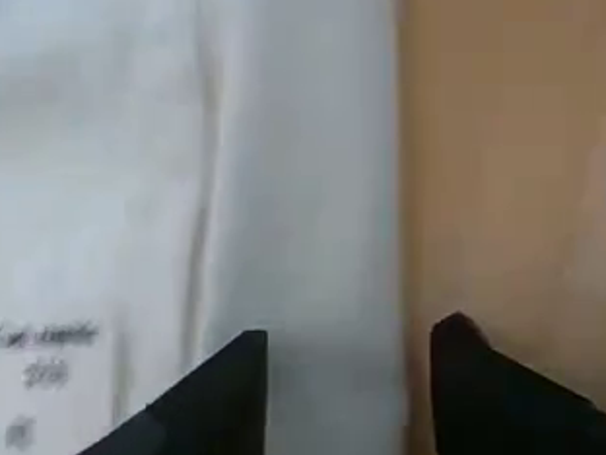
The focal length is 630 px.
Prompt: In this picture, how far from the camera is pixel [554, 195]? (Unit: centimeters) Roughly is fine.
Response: 9cm

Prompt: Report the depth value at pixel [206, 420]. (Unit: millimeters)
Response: 70mm

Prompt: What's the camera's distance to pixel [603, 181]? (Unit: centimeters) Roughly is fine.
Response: 9cm

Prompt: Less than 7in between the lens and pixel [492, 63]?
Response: yes

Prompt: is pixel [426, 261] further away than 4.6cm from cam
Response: yes

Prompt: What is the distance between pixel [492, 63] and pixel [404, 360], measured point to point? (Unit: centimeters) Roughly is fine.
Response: 5cm

